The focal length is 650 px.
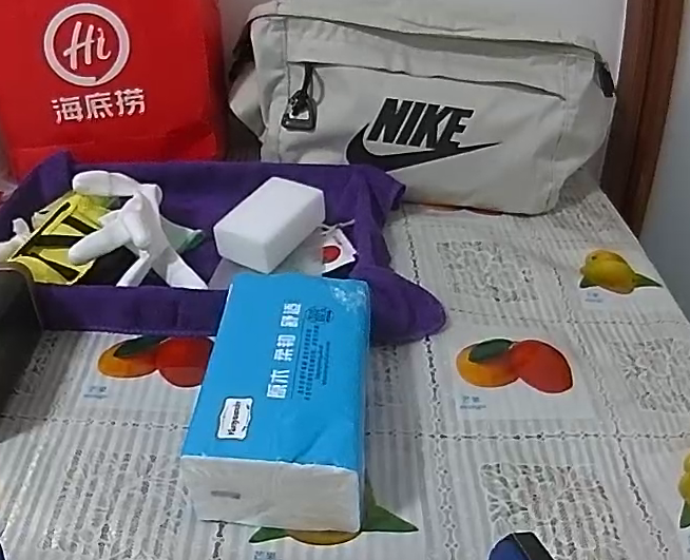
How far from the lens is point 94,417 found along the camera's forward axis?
15.26 inches

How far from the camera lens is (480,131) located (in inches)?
22.97

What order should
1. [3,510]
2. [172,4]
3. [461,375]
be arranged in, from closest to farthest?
1. [3,510]
2. [461,375]
3. [172,4]

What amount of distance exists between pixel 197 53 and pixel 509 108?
294mm

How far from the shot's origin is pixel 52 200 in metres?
0.597

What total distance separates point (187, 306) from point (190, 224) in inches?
6.02

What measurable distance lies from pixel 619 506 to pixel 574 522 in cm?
3.5

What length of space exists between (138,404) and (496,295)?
286mm

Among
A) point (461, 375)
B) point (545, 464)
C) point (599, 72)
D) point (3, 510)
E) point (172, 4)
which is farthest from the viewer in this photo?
point (599, 72)

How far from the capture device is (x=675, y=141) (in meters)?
0.710

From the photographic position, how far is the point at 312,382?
336 mm

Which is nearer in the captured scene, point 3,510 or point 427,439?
point 3,510

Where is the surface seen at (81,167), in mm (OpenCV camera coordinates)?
(-258, -118, 605)

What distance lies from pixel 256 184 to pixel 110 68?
0.605 feet

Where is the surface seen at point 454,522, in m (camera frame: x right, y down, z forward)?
(0.062, 0.130, 0.334)

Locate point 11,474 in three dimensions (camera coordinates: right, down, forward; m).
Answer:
(-0.201, 0.116, 0.344)

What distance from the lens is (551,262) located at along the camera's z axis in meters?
0.555

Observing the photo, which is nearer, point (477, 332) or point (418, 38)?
point (477, 332)

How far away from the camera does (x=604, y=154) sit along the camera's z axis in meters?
0.781

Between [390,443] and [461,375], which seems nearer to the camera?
[390,443]

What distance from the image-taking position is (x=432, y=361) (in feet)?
1.438

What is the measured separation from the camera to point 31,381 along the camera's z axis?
1.344 ft

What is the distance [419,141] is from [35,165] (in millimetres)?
381
